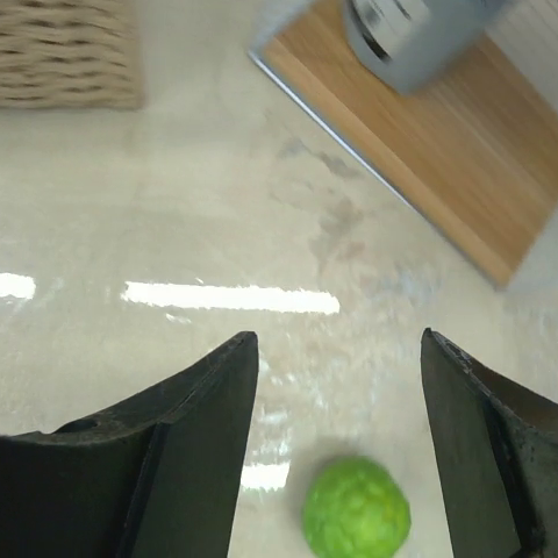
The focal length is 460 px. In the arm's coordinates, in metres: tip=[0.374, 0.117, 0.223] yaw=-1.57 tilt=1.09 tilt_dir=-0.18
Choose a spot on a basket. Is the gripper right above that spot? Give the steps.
Basket: pixel (33, 52)
Where the gripper would land: (251, 358)
Gap right in the image: about -0.139 m
Gap up in the image: about 0.166 m
Image right, in the arm's axes = (cos(yaw), sin(yaw)) = (cos(-1.57), sin(-1.57)) = (0.001, -1.000)
Image up, in the arm's axes = (-sin(yaw), cos(yaw)) = (1.000, 0.001)
Move = gap right * image right + gap up * image up = -0.139 * (0.001, -1.000) + 0.166 * (1.000, 0.001) = (0.166, 0.139) m
Goal = tip + move = (0.374, 0.117) + (0.166, 0.139) = (0.540, 0.256) m
Distance to move = sqrt(0.166^2 + 0.139^2) = 0.217 m
Lined up (within 0.02 m)? 0.217 >= 0.02, so no
